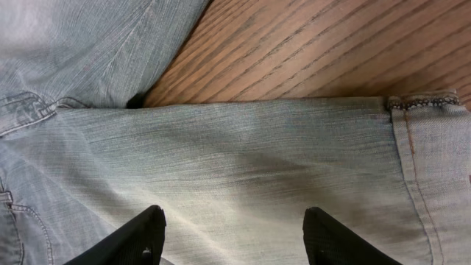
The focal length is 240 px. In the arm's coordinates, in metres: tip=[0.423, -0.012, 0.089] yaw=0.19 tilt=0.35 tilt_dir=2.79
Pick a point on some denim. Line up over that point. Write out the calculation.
Denim: pixel (236, 164)
Going straight down, the gripper lands at: (271, 148)
Gap right in the picture ≈ -0.028 m
Gap up in the picture ≈ -0.016 m
Picture right, in the arm's axes = (cos(yaw), sin(yaw)) = (cos(0.19), sin(0.19)) = (0.982, 0.189)
Picture up, in the arm's axes = (-sin(yaw), cos(yaw)) = (-0.189, 0.982)
Move = gap right × picture right + gap up × picture up = -0.028 × (0.982, 0.189) + (-0.016) × (-0.189, 0.982) = (-0.024, -0.021) m
Goal = tip + move = (0.423, -0.012) + (-0.024, -0.021) = (0.399, -0.033) m
Distance to move = √((-0.024)² + (-0.021)²) = 0.032 m
Lined up before the move (within 0.02 m)? 0.032 ≥ 0.02, so no
